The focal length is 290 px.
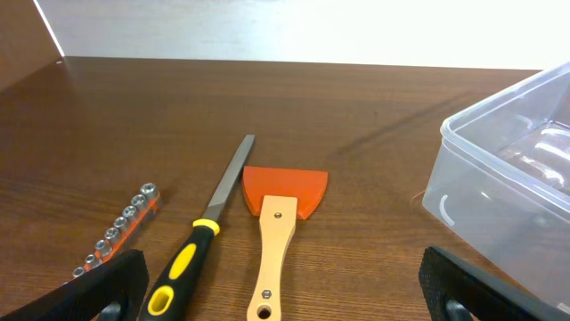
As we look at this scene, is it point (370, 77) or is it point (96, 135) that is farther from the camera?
point (370, 77)

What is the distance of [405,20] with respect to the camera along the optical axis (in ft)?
1.72

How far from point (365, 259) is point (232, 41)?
19.36 inches

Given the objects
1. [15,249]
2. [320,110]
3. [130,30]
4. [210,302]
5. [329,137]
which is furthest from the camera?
[130,30]

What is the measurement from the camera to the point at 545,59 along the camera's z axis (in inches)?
21.51

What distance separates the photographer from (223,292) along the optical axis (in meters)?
0.24

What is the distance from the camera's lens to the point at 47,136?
403mm

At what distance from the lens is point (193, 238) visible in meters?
0.26

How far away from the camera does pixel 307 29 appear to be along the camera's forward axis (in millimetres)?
552

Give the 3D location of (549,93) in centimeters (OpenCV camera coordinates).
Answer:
(32.0, -8.3, 34.7)

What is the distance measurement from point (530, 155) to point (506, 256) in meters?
0.18

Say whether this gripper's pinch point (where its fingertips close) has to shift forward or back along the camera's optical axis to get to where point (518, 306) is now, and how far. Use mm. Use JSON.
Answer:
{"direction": "back", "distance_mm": 37}

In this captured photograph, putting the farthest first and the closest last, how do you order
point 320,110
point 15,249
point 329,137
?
point 320,110 → point 329,137 → point 15,249

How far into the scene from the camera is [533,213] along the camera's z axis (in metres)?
0.20

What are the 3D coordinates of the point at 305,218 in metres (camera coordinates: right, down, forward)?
(0.020, 0.058, 0.294)

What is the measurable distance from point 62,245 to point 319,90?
0.41 metres

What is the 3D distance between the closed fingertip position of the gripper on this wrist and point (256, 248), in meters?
0.18

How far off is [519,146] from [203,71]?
525 millimetres

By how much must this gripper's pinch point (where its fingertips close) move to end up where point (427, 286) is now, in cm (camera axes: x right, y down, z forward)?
(4.6, 0.6, -0.3)

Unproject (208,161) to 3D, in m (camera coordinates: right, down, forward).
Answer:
(-0.096, 0.000, 0.361)

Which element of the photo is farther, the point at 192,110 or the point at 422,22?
the point at 422,22

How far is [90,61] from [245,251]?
592 mm

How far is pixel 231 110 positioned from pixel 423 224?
31.3cm

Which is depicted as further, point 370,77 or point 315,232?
point 370,77

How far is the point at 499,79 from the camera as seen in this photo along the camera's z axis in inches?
21.04

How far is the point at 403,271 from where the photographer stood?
251mm

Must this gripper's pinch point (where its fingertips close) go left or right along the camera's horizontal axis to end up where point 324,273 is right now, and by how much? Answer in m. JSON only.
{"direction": "right", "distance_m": 0.034}
